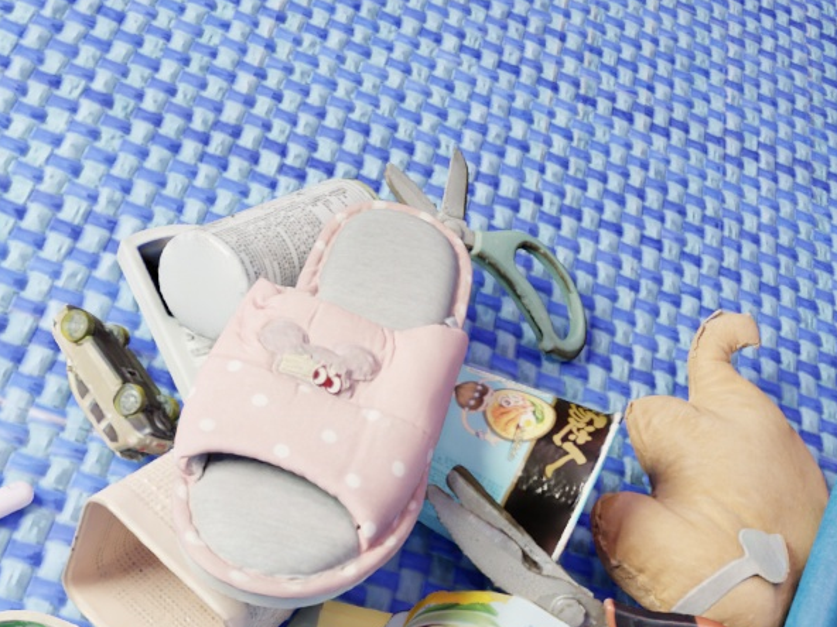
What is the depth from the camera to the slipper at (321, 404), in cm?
60.8
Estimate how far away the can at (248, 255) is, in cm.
72.0
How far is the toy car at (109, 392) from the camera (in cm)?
66.3
